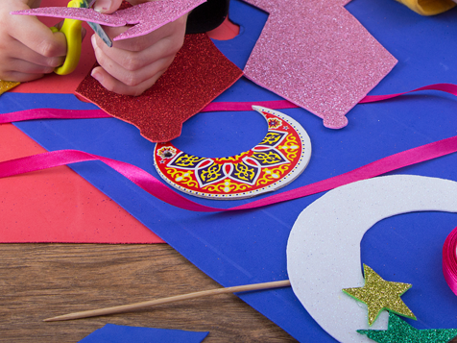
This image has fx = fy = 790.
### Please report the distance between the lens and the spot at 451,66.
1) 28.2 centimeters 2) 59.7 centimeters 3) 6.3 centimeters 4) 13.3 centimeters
2)

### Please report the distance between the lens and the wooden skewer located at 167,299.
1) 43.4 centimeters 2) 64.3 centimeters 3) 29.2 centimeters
1)

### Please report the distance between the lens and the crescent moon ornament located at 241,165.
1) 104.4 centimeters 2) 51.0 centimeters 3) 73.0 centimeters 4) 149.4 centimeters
2)

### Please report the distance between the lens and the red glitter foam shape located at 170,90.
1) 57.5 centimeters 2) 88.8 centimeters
1)

